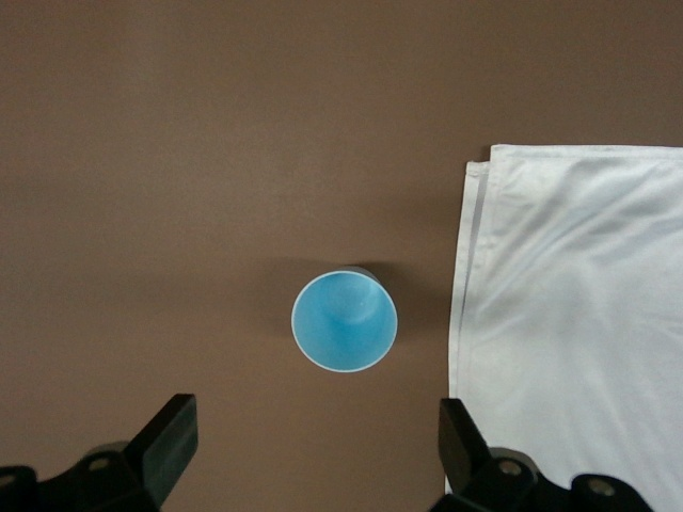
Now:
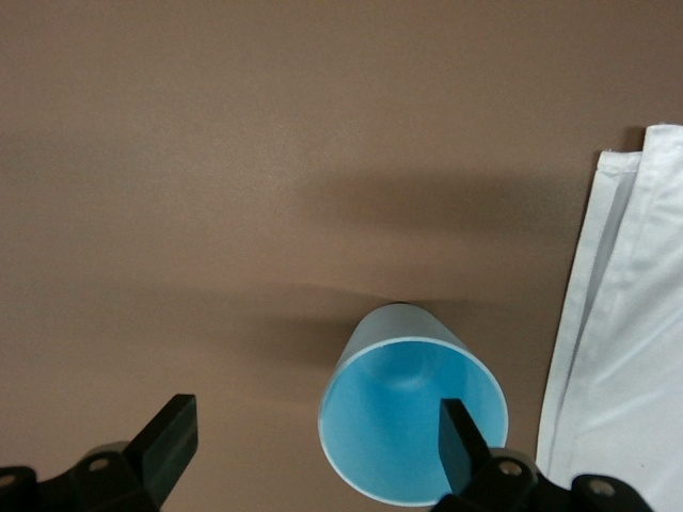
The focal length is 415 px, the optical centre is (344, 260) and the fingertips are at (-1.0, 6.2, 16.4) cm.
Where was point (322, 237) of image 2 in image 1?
[298, 225]
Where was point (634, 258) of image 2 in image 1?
[494, 228]
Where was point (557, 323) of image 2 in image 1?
[452, 274]
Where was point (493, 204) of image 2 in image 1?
[404, 197]
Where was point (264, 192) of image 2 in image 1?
[258, 199]
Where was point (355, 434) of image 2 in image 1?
[318, 340]
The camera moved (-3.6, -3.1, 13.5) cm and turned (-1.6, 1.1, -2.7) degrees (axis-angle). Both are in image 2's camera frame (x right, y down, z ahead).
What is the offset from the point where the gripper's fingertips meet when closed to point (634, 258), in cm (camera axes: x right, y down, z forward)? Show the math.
Match in image 1: (494, 228)
Lens distortion: small
Without the rotation = (494, 228) rotated by (1.6, -1.1, 2.7) degrees = (487, 223)
Shift in x = 487 - 634 = -147 px
Pixels from centre = 487 - 344 = 143 px
Depth = (focal length * move right - pixels from centre * move ahead) / shift = (415 * (-3.6) - 143 * 13.5) / (-147) = (-1494 - 1930.5) / (-147) = -3424.5 / (-147) = 23.3 cm
Right of the camera ~ 16.5 cm
Down from the camera ~ -0.1 cm
From the fingertips = (right, down, depth) - fingertips = (16.5, -0.1, 23.3) - (-1.0, 6.2, 16.4) = (17.5, -6.3, 6.9) cm
If I closed now, would that point be between the fingertips? no
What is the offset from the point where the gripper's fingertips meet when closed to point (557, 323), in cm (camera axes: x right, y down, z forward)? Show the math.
Match in image 1: (452, 274)
Lens distortion: small
Without the rotation = (452, 274) rotated by (1.6, -1.1, 2.7) degrees = (443, 267)
Shift in x = 443 - 557 = -114 px
Pixels from centre = 443 - 344 = 99 px
Depth = (focal length * move right - pixels from centre * move ahead) / shift = (415 * (-3.6) - 99 * 13.5) / (-114) = (-1494 - 1336.5) / (-114) = -2830.5 / (-114) = 24.8 cm
Right of the camera = (x - centre x) * depth / focal length = (557 - 344) * 24.8 / 415 = 12.7 cm
Down from the camera = (y - centre y) * depth / focal length = (323 - 260) * 24.8 / 415 = 3.8 cm
From the fingertips = (right, down, depth) - fingertips = (12.7, 3.8, 24.8) - (-1.0, 6.2, 16.4) = (13.7, -2.4, 8.4) cm
If I closed now, would that point be between the fingertips? no
